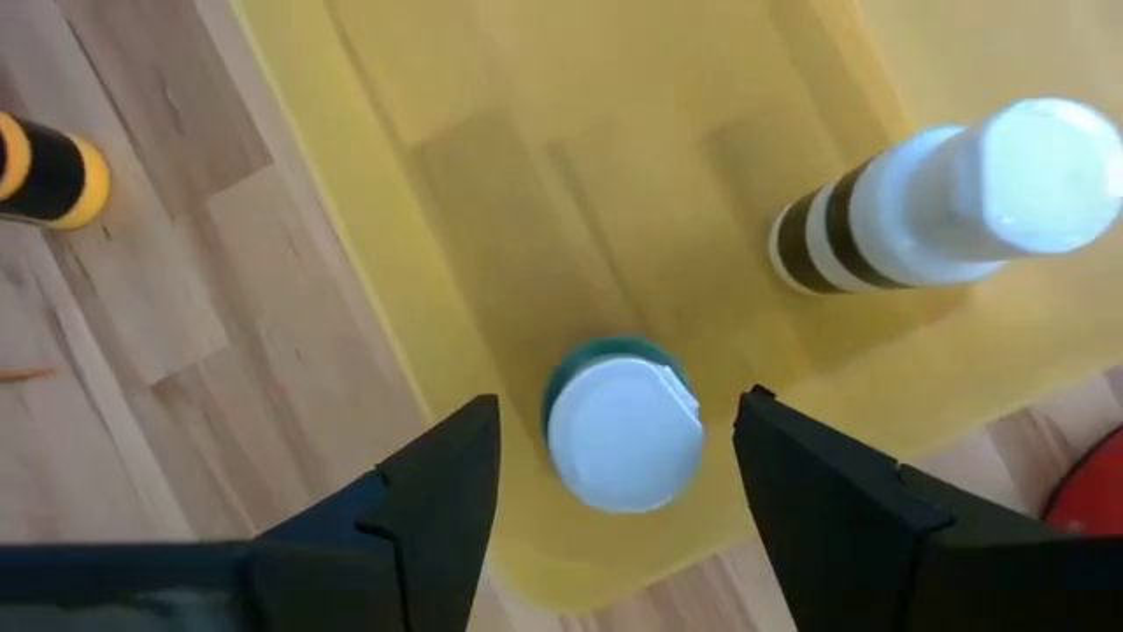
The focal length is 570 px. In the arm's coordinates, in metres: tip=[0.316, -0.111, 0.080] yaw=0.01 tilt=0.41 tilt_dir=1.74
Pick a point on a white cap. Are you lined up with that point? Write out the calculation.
White cap: at (625, 436)
Where the gripper would land: (628, 414)
Offset right in the picture ≈ -0.001 m
Offset up in the picture ≈ -0.003 m
Picture right, in the arm's axes = (cos(yaw), sin(yaw)) = (cos(0.01), sin(0.01)) = (1.000, 0.010)
Picture up, in the arm's axes = (-sin(yaw), cos(yaw)) = (-0.010, 1.000)
Move = offset right · picture right + offset up · picture up = -0.001 · (1.000, 0.010) + (-0.003) · (-0.010, 1.000) = (-0.001, -0.003) m
Target = tip + move = (0.316, -0.111) + (-0.001, -0.003) = (0.315, -0.114) m
Length of the move = √((-0.001)² + (-0.003)²) = 0.003 m
Lined up (within 0.02 m)? 0.003 < 0.02, so yes
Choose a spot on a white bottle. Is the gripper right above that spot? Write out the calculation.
White bottle: at (995, 192)
Where the gripper would land: (628, 414)
Offset right in the picture ≈ 0.062 m
Offset up in the picture ≈ 0.039 m
Picture right, in the arm's axes = (cos(yaw), sin(yaw)) = (cos(0.01), sin(0.01)) = (1.000, 0.010)
Picture up, in the arm's axes = (-sin(yaw), cos(yaw)) = (-0.010, 1.000)
Move = offset right · picture right + offset up · picture up = 0.062 · (1.000, 0.010) + 0.039 · (-0.010, 1.000) = (0.062, 0.040) m
Target = tip + move = (0.316, -0.111) + (0.062, 0.040) = (0.378, -0.071) m
Length of the move = √(0.062² + 0.040²) = 0.074 m
Lined up (within 0.02 m)? 0.074 ≥ 0.02, so no
